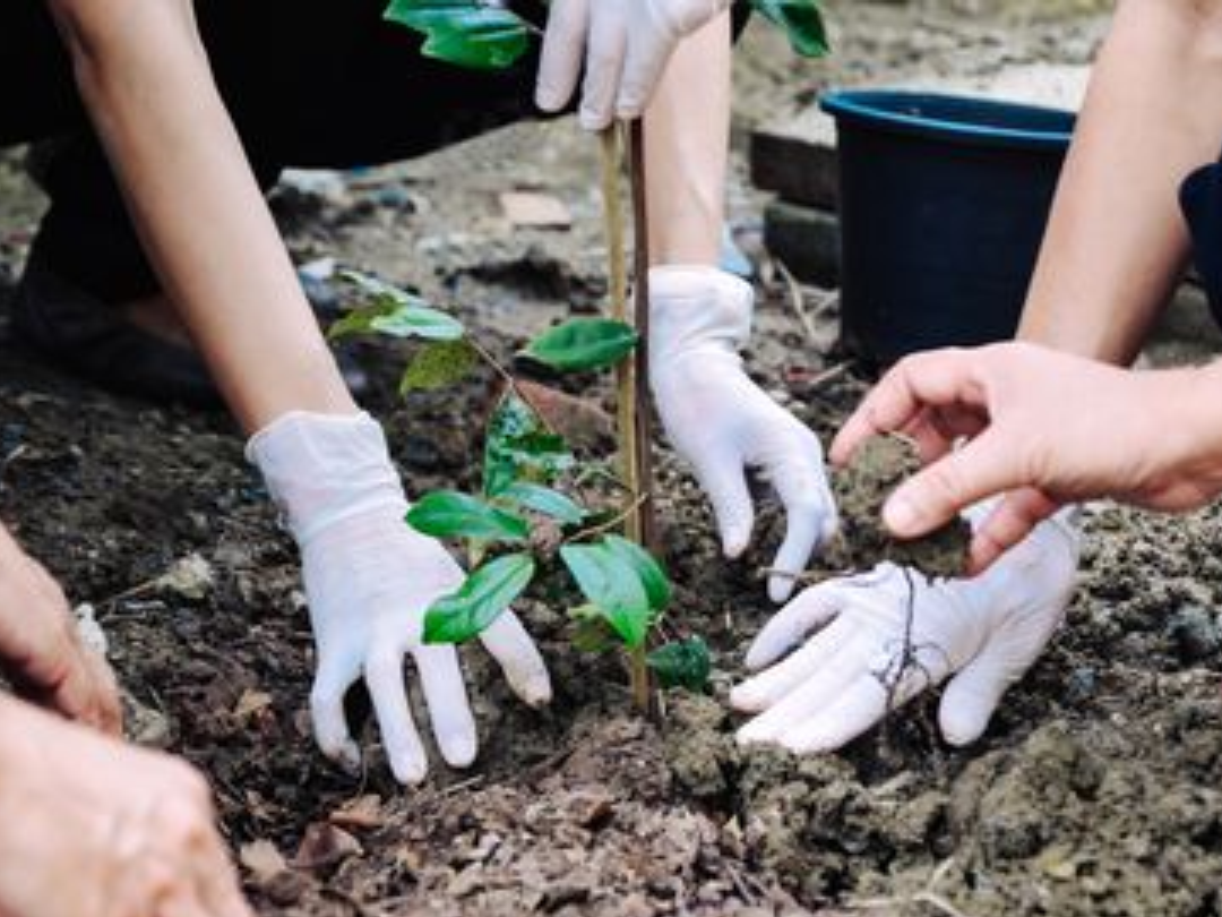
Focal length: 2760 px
Depth comparison of the white latex glove at x=378, y=596 and the black plastic pot at x=941, y=215: the farther is the black plastic pot.
The plant stem at x=622, y=378 is at a depth of 1.42m.
From the viewpoint of this photo, the young tree seedling at x=534, y=497 is 1.38m away.
